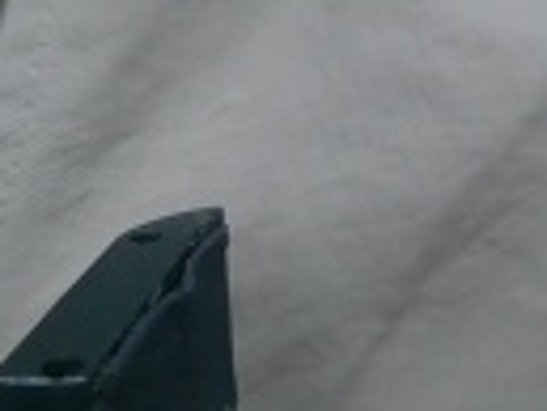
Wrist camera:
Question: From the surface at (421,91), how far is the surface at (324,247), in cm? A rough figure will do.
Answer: About 3 centimeters.

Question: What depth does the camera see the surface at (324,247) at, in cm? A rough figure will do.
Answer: Close to 11 centimeters.

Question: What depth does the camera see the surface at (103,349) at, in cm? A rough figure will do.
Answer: Around 7 centimeters.

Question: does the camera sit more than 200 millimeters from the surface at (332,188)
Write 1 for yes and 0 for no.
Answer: 0

